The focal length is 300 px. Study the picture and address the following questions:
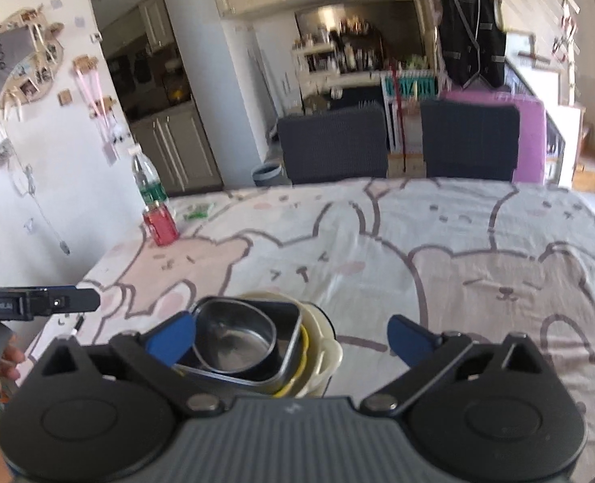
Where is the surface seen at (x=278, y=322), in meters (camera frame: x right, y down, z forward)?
(-0.020, 0.087, 0.311)

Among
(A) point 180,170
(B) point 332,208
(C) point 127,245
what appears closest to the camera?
(B) point 332,208

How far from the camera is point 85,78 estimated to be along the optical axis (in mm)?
903

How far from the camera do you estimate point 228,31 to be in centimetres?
183.3

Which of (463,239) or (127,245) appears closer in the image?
(463,239)

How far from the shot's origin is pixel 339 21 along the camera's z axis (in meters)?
1.74

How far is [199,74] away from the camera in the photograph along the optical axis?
203.9 centimetres

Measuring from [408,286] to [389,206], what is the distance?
0.757 ft

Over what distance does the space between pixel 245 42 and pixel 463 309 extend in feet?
8.23

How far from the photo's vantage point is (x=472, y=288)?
38.4cm

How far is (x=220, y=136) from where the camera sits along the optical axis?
236.5cm

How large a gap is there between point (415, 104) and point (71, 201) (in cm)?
207.7

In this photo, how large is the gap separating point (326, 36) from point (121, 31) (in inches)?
75.20

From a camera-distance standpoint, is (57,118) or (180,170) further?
(180,170)

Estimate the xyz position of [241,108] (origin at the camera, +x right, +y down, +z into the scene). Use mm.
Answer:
(-438, -1047, 2160)

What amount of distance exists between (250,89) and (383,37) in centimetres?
116.3

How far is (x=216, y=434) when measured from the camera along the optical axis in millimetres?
46

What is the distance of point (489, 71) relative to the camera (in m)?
1.41

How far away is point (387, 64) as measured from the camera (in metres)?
1.82

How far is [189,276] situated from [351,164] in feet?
2.48

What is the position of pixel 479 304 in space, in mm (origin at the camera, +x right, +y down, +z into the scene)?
(254, 87, 358)

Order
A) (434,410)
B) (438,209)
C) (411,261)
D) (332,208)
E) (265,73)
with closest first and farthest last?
(434,410), (411,261), (438,209), (332,208), (265,73)

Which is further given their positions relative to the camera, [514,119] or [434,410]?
[514,119]
